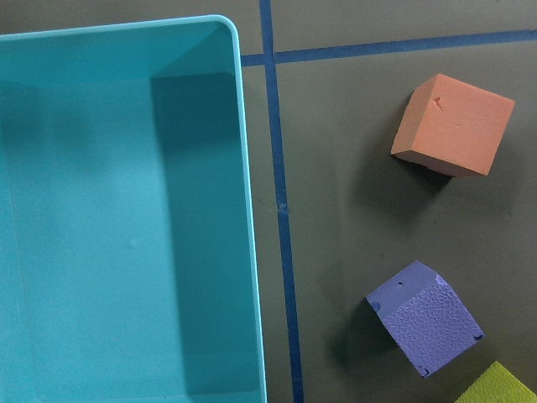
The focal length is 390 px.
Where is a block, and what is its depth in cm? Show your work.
Location: (454, 123)
Edge pixels: (405, 110), (499, 144)
Size in pixels = √((499 - 405)² + (144 - 110)²) = 100 px
True size ≈ 8.1 cm
Distance = focal length × true size / size in pixels = 390 × 8.1 / 100 = 31.6 cm
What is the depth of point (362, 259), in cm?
36.5
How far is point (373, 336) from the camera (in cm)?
37.1
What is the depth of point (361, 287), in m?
0.367
